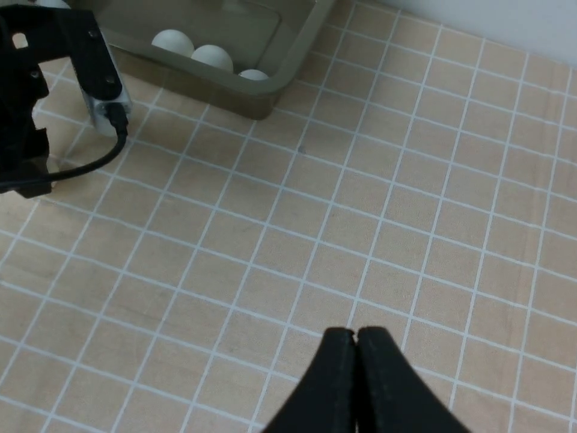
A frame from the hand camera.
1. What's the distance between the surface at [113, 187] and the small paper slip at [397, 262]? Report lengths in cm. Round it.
Not in the image
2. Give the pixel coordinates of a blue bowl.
No blue bowl in this image
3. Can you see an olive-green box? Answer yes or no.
Yes
